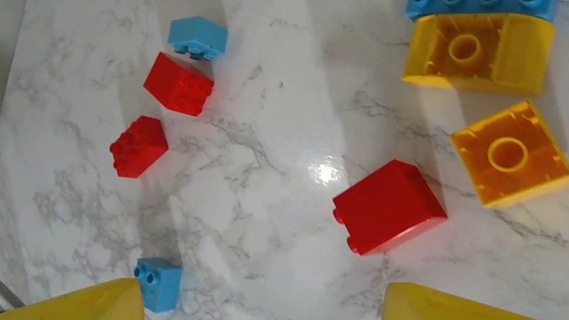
Query: How far off is the red cube-like brick at pixel (392, 204) from the yellow brick at pixel (467, 52)?
Result: ~0.080 metres
Query: To grasp the yellow brick at pixel (467, 52), what opening width is needed?
Result: ~0.034 metres
